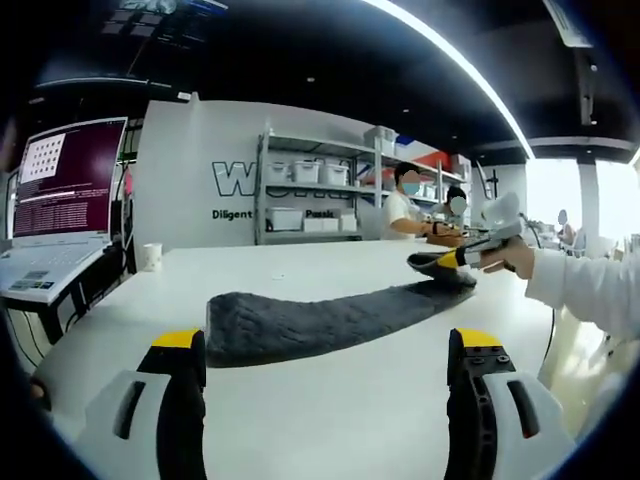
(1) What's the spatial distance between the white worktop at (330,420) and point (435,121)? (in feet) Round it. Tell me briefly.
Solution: Looks like 14 ft.
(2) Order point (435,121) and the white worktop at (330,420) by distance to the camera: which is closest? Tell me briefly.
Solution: The white worktop at (330,420) is the nearer one.
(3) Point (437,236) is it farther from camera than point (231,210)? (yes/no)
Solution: No.
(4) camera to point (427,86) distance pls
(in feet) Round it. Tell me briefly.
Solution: Somewhere near 7 ft.
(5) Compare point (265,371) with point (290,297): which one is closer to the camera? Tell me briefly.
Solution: Point (265,371), it seems.
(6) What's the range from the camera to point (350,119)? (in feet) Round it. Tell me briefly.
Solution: The camera is 10 ft from point (350,119).
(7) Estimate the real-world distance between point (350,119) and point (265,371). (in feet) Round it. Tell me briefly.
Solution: It's about 12 ft.
